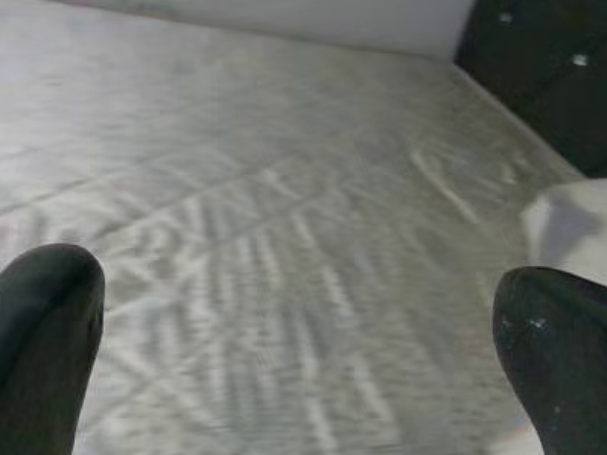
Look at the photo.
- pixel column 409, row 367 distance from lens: 61.5 cm
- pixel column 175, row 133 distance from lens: 90.1 cm
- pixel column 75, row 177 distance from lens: 74.6 cm
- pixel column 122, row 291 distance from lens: 60.1 cm
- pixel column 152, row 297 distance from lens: 60.5 cm
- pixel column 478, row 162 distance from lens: 108.0 cm
